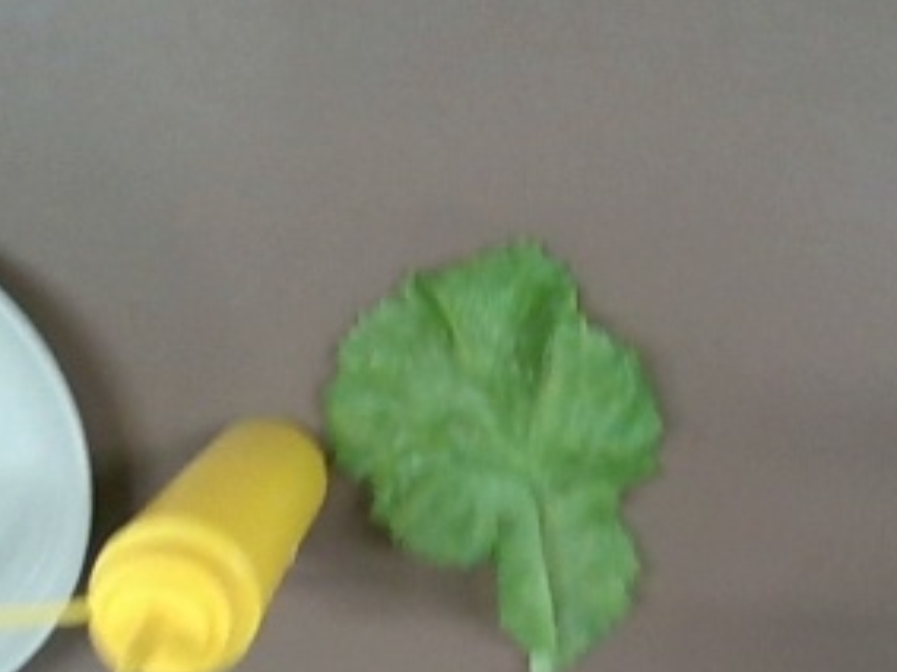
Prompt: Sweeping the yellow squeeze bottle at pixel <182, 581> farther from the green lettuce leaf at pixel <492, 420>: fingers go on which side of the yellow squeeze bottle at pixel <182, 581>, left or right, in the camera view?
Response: Right

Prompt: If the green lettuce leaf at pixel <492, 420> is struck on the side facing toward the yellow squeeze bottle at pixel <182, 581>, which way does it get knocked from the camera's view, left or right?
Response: Right

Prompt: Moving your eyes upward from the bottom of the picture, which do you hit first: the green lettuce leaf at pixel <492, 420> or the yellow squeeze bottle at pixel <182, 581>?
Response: The yellow squeeze bottle

